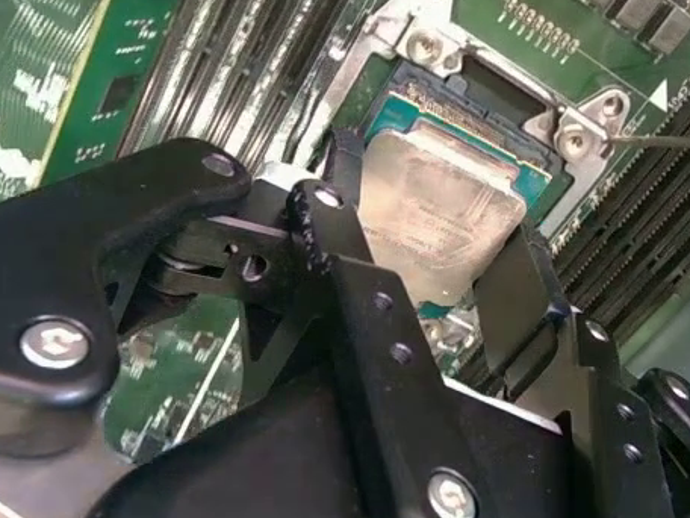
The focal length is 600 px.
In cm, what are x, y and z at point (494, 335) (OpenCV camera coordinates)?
(3.5, 1.8, 13.7)

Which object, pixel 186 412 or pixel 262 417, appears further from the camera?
pixel 186 412

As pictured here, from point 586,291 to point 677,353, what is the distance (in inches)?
1.36

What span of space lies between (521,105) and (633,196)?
4.2 cm

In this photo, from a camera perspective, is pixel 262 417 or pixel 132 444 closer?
pixel 262 417

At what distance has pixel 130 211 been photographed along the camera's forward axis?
8.6 cm

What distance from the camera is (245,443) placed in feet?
0.213

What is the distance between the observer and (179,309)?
0.333 ft

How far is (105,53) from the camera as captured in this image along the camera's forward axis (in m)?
0.124

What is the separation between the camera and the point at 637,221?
0.163 meters

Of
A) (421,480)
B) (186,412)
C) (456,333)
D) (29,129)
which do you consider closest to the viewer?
(421,480)

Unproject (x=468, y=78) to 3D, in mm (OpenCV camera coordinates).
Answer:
(31, -46, 148)

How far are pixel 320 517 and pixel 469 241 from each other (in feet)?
0.321

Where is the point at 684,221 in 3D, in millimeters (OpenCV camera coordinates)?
(97, -10, 163)

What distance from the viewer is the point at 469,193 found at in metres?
0.140

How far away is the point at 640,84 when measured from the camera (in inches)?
5.81

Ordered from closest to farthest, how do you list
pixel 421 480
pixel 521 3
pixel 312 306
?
pixel 421 480 → pixel 312 306 → pixel 521 3

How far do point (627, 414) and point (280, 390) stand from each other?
0.056 metres

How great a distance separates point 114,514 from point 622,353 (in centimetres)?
17.5

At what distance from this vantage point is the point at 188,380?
205mm

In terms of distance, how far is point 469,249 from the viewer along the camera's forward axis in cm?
14.9

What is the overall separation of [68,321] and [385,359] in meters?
0.036

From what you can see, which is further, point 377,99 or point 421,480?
point 377,99
